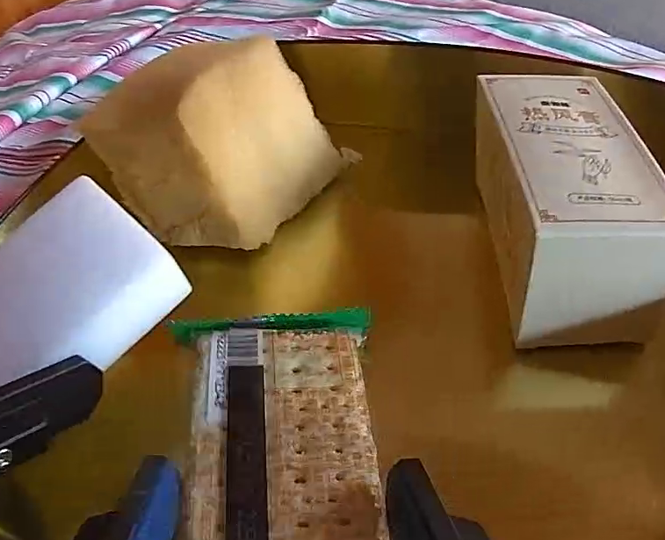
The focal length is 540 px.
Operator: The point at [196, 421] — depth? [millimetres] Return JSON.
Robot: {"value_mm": 133}
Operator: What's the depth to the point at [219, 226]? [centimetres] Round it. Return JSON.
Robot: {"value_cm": 20}
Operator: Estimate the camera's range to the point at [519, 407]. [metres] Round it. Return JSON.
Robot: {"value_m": 0.15}
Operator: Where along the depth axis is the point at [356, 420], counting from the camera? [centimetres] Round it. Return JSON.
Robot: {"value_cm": 13}
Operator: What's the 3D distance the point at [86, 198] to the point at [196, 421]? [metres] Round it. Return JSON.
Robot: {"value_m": 0.07}
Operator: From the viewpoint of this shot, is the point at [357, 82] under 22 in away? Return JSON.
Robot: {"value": true}
